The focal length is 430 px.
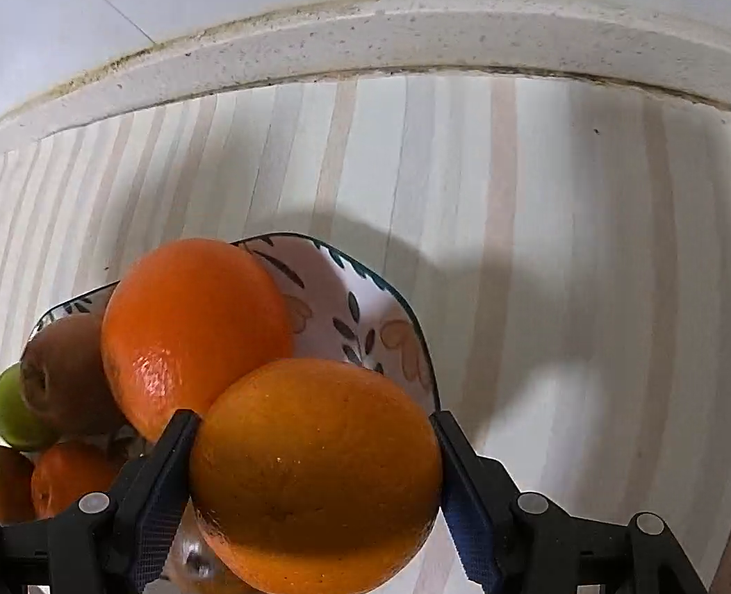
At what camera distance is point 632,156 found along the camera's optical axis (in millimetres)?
172

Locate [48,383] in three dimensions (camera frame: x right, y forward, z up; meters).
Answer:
(-0.144, 0.156, -0.040)

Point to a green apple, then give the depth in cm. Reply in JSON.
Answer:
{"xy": [13, 409], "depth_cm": 17.7}

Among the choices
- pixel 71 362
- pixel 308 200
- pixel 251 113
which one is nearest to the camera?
pixel 71 362

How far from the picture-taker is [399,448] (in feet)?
0.286

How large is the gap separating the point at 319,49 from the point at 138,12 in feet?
0.361

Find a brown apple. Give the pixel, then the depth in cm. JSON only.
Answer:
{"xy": [65, 374], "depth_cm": 15.8}

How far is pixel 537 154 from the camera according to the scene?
0.607 feet

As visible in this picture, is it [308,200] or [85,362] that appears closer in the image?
[85,362]

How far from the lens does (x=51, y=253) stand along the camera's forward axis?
0.269 meters

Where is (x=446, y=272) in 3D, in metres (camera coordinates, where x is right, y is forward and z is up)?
(0.036, 0.187, 0.011)

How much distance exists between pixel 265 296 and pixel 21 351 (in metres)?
0.269

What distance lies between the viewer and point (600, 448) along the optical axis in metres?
0.154

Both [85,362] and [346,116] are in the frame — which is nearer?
[85,362]

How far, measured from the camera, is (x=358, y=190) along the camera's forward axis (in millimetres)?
206

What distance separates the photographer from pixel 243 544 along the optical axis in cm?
7.9

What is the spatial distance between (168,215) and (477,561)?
241 millimetres

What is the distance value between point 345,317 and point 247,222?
8.2 cm

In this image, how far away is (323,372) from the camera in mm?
95
